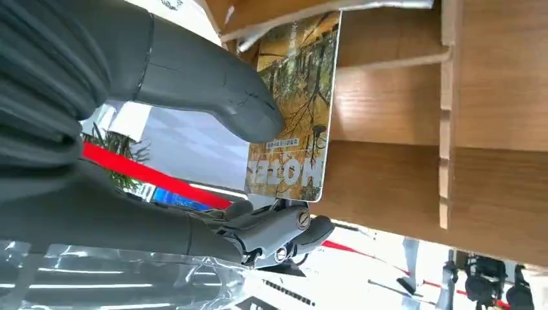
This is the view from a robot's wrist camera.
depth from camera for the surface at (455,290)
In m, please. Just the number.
1.67

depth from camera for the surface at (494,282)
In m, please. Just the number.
1.50

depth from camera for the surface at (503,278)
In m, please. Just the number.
1.51

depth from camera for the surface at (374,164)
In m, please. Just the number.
0.23

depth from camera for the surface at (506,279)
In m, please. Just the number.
1.51

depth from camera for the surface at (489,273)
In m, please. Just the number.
1.54

